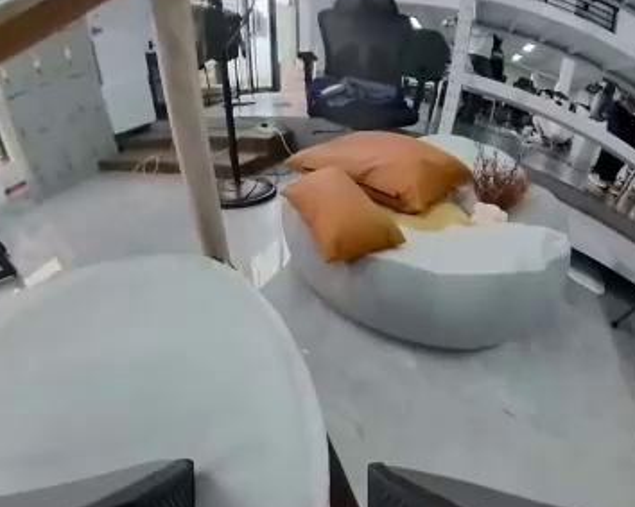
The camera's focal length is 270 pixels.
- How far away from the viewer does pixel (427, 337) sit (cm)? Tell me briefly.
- About 64.8cm.
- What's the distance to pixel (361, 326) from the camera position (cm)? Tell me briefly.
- About 74.6cm.
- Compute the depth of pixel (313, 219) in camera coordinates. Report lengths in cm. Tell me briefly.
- Roughly 69.5cm from the viewpoint.
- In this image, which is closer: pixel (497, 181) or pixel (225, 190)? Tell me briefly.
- Looks like pixel (497, 181).
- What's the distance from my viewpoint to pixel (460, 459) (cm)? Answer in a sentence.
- Pixel (460, 459) sits about 44.4cm away.
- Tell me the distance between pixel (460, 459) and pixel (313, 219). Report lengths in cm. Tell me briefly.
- Best guess: 64.8cm.
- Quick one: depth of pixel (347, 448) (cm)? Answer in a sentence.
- It's roughly 46.2cm from the lens.
